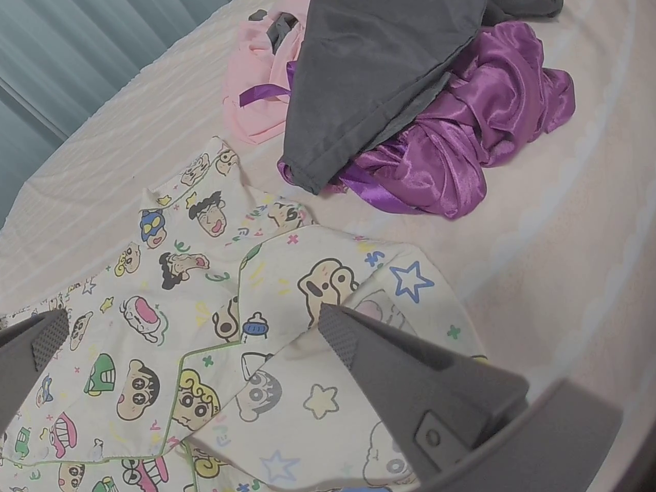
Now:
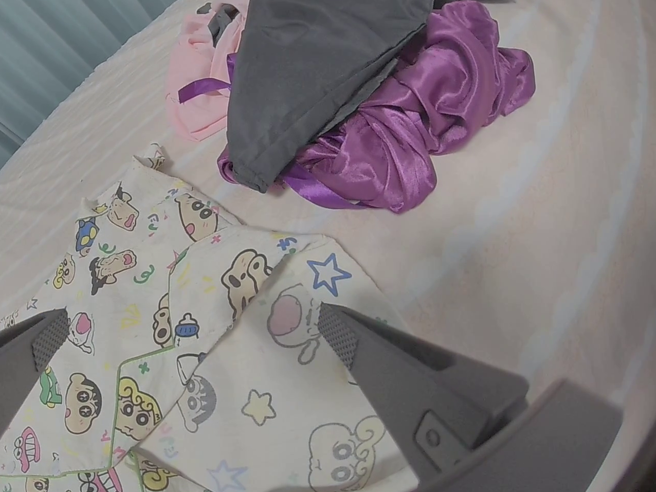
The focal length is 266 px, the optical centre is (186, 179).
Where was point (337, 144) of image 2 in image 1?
[398, 153]
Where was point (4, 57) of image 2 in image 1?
[51, 56]
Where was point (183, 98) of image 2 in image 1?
[243, 102]
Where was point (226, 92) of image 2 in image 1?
[285, 98]
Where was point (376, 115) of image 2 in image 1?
[433, 128]
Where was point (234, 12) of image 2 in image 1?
[293, 21]
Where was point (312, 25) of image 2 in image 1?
[373, 38]
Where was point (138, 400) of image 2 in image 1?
[199, 392]
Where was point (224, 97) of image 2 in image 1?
[283, 104]
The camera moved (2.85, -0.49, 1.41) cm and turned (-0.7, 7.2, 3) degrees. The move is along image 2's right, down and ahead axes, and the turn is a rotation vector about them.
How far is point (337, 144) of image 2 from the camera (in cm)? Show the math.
Same point in image 1: (398, 153)
Lens distortion: too large to triangulate
Estimated depth ≈ 17.0 cm
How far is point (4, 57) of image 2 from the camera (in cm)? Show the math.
Same point in image 1: (51, 56)
Lens distortion: too large to triangulate
Estimated depth ≈ 114.9 cm
